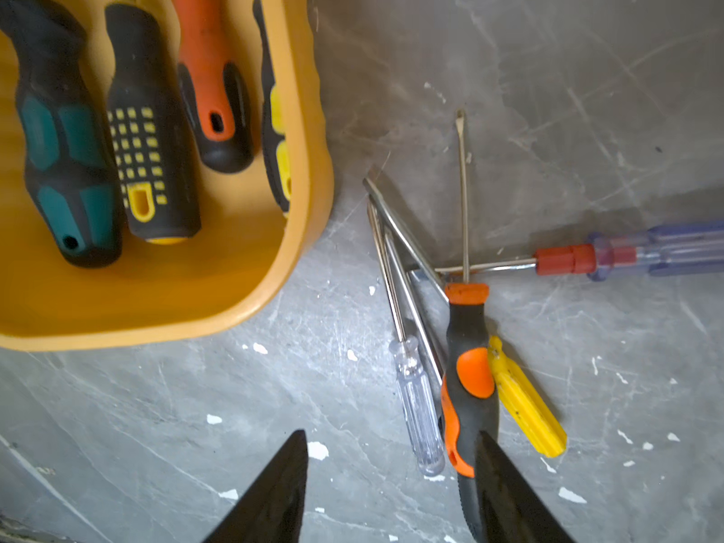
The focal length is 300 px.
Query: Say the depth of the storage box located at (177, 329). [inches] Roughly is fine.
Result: 4 inches
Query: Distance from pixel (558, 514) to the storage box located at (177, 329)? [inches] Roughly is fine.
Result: 9 inches
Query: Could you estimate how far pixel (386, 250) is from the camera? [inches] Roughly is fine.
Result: 6 inches
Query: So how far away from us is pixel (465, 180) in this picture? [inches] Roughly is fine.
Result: 6 inches
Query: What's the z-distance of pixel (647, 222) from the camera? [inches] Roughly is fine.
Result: 5 inches
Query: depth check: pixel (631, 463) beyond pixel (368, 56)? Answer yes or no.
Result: Yes
